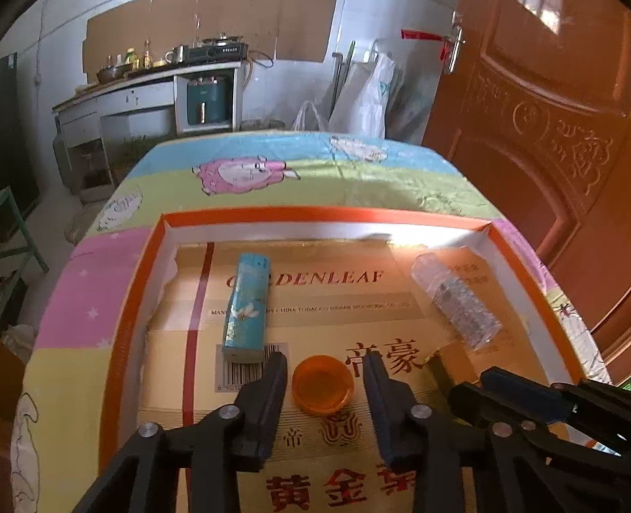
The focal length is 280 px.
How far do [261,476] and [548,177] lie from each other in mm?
693

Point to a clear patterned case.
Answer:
(456, 305)

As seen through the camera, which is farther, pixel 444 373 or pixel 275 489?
pixel 444 373

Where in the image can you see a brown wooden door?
(553, 124)

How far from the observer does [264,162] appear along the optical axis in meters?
0.343

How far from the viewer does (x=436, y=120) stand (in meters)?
0.808

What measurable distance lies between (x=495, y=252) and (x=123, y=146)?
77.05 inches

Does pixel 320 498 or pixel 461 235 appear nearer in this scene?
pixel 320 498

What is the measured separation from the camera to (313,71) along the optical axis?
156.3cm

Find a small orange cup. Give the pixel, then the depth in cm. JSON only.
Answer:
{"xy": [322, 383], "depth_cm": 12.4}

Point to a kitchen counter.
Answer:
[151, 74]

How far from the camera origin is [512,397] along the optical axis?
0.105 metres

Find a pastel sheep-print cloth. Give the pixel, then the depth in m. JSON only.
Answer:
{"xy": [285, 172], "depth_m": 0.323}

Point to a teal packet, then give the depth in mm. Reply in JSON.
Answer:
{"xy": [246, 307], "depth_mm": 150}

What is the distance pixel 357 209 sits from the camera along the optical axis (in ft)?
0.698

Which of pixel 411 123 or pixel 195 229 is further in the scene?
pixel 411 123

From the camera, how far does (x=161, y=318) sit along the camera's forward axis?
0.152 meters

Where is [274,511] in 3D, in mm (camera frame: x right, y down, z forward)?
(-21, 115, 84)

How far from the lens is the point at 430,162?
437mm

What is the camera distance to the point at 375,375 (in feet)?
0.310

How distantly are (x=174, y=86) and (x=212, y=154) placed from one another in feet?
3.918

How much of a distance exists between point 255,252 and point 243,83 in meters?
1.739

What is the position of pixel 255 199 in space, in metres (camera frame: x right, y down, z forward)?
(-0.061, -0.058, 0.272)
